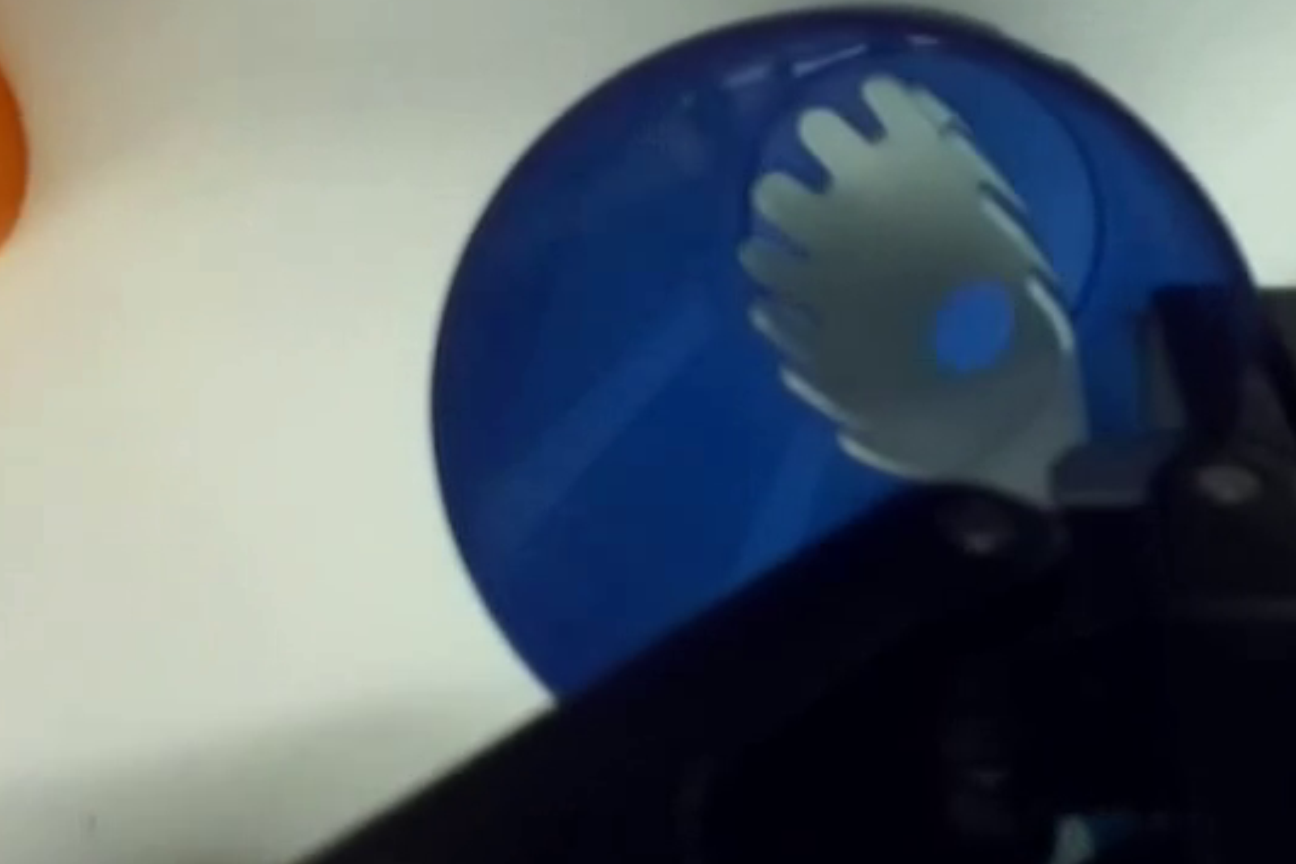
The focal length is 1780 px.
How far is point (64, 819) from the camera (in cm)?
29.8
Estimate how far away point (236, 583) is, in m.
0.284
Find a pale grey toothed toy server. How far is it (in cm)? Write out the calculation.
Position in the image: (887, 321)
Edge pixels: (781, 375), (1036, 243)
Size in the image = sqrt((1036 - 781)**2 + (375 - 243)**2) = 287 px
Actual size ~ 3.2 cm
Depth = focal length * actual size / size in the image = 1780 * 3.2 / 287 = 19.8 cm
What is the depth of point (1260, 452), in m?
0.133
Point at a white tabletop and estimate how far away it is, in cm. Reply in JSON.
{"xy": [219, 348], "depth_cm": 27.3}
